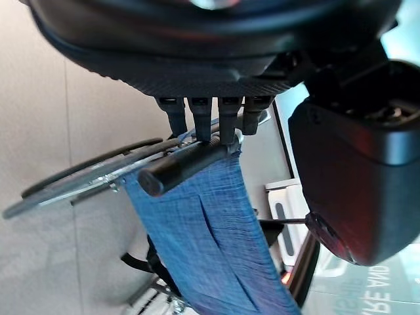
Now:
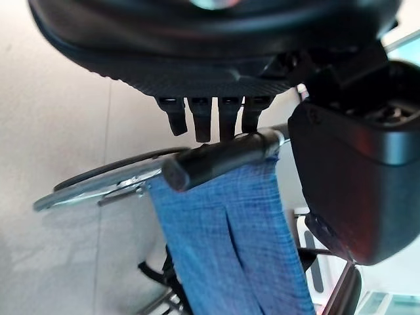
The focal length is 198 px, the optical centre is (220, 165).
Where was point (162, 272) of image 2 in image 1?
[146, 260]
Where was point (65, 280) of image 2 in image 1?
[48, 282]
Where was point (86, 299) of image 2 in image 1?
[73, 297]
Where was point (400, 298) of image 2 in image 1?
hidden
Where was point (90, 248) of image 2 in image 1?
[68, 248]
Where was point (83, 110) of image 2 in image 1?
[38, 104]
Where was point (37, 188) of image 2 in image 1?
[0, 193]
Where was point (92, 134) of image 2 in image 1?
[53, 130]
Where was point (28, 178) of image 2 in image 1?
out of view
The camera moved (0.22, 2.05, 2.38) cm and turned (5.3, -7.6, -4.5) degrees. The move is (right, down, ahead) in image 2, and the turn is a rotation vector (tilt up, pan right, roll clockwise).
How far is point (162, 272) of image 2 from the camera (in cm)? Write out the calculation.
Match in image 1: (146, 260)
Lens distortion: small
With the camera's turn undone = (146, 260) rotated by (-5.3, 7.6, 4.5) degrees = (164, 274)
Disparity in x = 164 - 162 = 2 px, too small to triangulate
Depth ~ 74.6 cm
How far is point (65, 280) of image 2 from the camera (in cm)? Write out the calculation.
Match in image 1: (48, 282)
Lens distortion: small
With the camera's turn undone = (48, 282) rotated by (-5.3, 7.6, 4.5) degrees = (73, 282)
Disparity in x = 73 - 65 = 8 px, too small to triangulate
Depth ~ 56.8 cm
